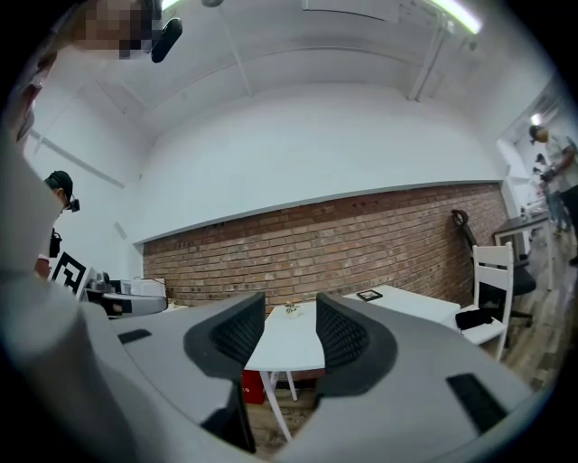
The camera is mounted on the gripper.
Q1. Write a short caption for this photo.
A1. Gripper facing a white table indoors

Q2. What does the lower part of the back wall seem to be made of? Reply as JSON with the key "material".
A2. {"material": "brick"}

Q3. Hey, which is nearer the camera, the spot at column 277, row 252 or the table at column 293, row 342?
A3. The table at column 293, row 342

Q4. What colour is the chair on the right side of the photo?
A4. The chair is white.

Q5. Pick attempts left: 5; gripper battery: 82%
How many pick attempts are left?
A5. 5 attempts

